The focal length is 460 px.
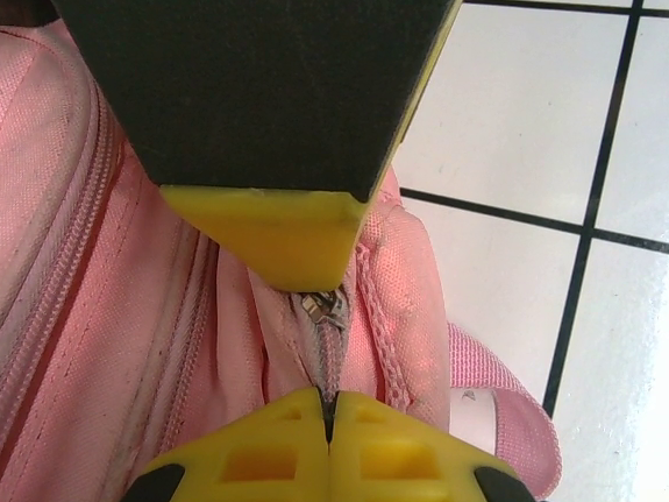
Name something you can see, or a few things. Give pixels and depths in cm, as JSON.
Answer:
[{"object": "zipper", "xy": [324, 318], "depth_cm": 9.8}]

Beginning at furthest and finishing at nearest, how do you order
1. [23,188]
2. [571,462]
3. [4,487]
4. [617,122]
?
[617,122]
[571,462]
[23,188]
[4,487]

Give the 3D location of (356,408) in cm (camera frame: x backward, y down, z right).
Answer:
(-8.3, 2.8, 0.4)

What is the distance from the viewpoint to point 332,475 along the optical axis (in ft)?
0.20

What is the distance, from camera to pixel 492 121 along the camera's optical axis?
0.20 meters

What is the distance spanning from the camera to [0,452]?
0.10 metres

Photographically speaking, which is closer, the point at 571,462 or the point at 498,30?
the point at 571,462

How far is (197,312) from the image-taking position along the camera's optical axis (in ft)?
0.39

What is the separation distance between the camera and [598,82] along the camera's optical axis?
0.19 meters

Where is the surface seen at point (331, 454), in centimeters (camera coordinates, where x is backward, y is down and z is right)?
(-6.7, 3.0, -0.1)

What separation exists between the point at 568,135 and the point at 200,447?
184 millimetres

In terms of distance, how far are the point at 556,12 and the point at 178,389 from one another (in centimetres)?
21.7

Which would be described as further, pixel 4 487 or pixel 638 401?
pixel 638 401

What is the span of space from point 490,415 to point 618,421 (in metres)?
0.04

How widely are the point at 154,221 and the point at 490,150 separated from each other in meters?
0.14

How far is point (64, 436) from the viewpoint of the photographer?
0.10 m

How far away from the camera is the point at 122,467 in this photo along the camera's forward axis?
4.04 inches

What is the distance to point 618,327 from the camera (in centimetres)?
16.8
